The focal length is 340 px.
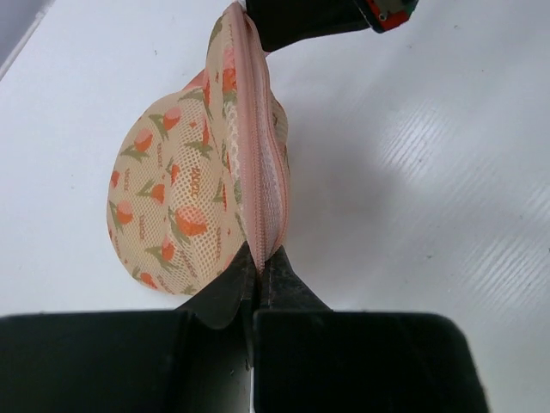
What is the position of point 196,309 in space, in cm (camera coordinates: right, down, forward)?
(-1.8, 2.2, 7.6)

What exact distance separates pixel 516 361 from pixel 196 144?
0.289 metres

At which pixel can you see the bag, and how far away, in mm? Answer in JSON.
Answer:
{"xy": [185, 198], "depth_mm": 249}

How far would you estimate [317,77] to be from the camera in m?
0.322

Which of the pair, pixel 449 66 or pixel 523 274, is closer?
pixel 523 274

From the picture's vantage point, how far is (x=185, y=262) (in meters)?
0.256

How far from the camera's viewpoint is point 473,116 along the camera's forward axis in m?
0.279

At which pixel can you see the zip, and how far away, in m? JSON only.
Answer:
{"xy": [250, 146], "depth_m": 0.125}

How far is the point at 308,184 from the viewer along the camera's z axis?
1.012 feet

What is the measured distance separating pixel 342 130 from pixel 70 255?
1.059 ft

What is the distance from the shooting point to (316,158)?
310 mm

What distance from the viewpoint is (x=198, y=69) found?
36.0 centimetres

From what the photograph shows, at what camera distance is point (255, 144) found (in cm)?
12.7

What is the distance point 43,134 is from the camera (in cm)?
41.1

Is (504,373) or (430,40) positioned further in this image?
(430,40)

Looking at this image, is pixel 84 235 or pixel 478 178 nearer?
pixel 478 178

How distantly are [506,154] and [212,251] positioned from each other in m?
0.243

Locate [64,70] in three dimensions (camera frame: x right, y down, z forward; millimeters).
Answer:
(-267, -176, 417)

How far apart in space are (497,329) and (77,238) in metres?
0.412
